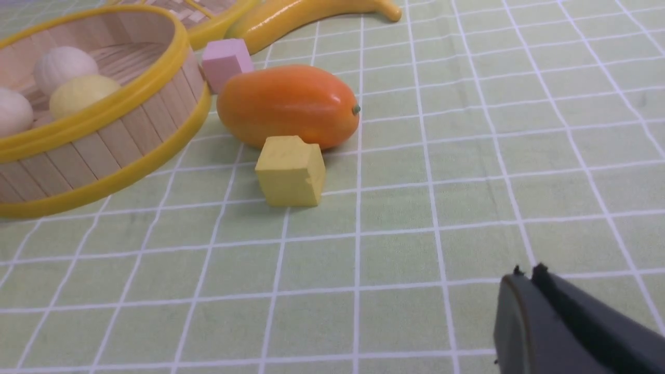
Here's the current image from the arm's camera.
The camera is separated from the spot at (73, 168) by 13.3 inches.
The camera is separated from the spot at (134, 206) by 13.5 inches.
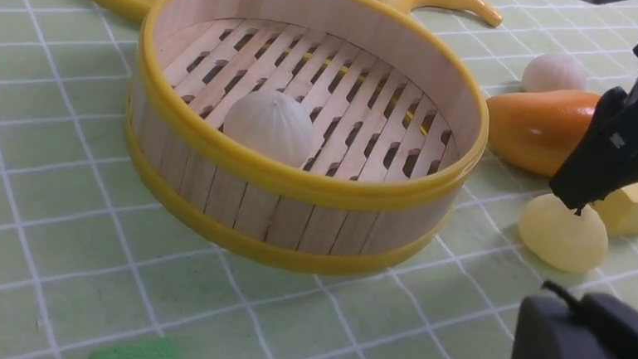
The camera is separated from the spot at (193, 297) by 14.7 inches.
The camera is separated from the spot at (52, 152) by 16.3 inches.
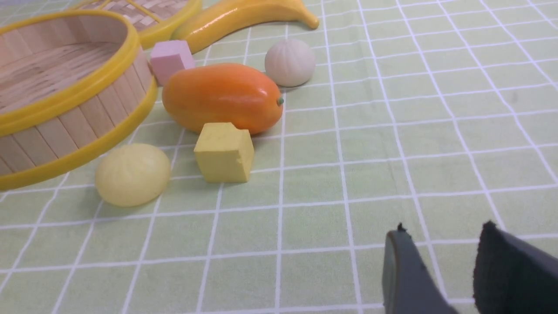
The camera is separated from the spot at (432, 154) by 12.0 inches.
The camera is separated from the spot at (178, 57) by 15.7 inches.
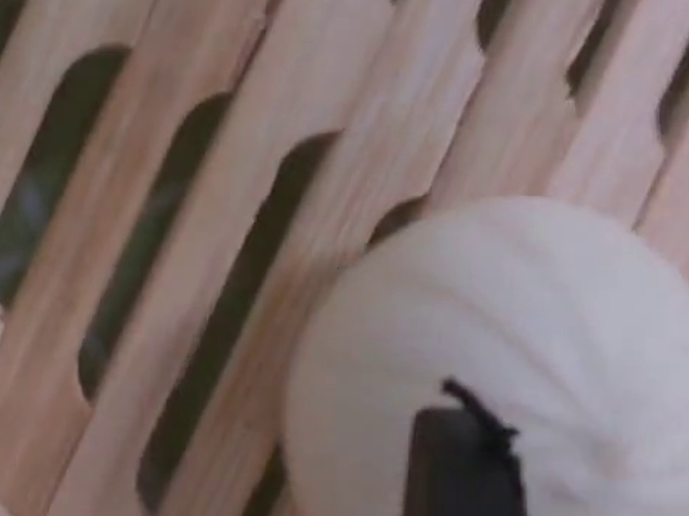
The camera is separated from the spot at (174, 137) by 6.7 inches.
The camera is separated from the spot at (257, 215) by 6.8 inches.
